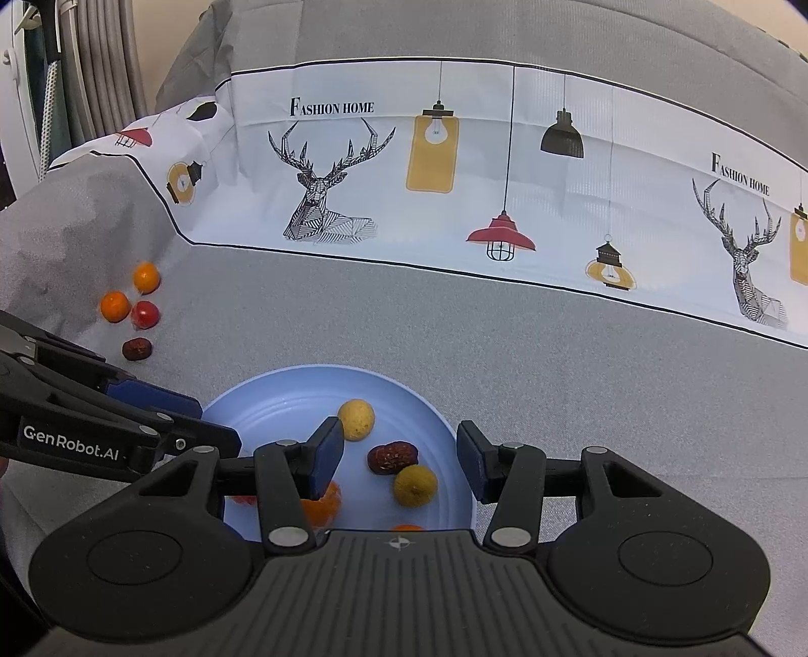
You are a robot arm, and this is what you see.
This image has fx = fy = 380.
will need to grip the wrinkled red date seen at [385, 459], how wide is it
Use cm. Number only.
2.0
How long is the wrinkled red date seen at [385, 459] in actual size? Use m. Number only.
0.032
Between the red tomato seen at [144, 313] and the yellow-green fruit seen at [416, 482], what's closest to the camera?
yellow-green fruit
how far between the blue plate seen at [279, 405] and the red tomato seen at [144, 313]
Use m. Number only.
0.204
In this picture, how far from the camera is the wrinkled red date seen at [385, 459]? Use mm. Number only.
226
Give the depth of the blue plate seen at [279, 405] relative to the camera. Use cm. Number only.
26.7
